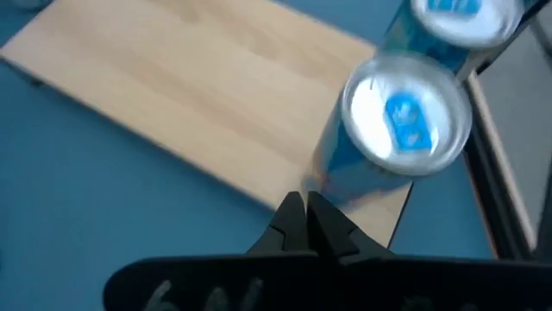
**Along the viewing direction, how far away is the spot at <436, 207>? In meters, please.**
0.273 m

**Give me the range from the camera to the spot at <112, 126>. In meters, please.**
0.290 m

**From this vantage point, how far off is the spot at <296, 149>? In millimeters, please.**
250 mm

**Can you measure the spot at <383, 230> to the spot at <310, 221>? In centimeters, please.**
16.5 cm

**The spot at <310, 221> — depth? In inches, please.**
3.3 in

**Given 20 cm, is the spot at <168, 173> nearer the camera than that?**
No

